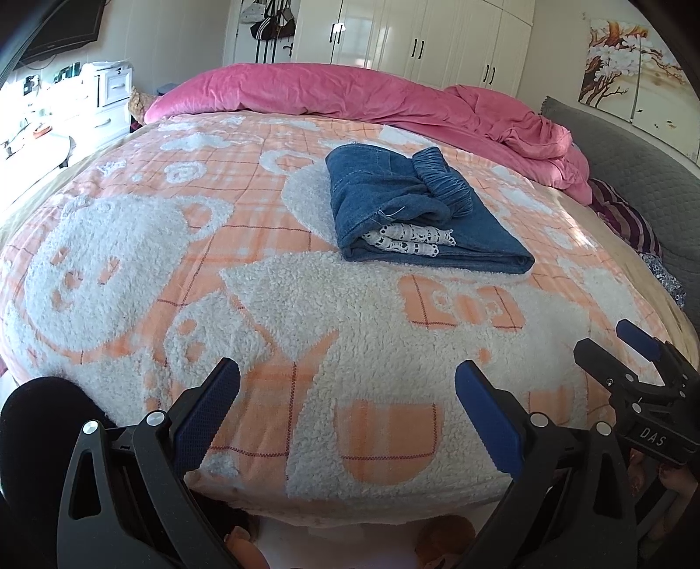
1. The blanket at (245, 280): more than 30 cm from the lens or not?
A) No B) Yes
A
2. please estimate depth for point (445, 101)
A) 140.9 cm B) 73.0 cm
B
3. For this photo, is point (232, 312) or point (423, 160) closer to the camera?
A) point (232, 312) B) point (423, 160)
A
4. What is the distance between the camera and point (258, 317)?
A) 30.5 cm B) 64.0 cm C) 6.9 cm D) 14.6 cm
D
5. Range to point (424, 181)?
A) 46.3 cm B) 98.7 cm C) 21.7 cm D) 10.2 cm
C
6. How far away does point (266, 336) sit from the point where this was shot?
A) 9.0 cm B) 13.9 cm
B
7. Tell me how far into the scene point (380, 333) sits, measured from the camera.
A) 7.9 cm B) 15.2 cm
B
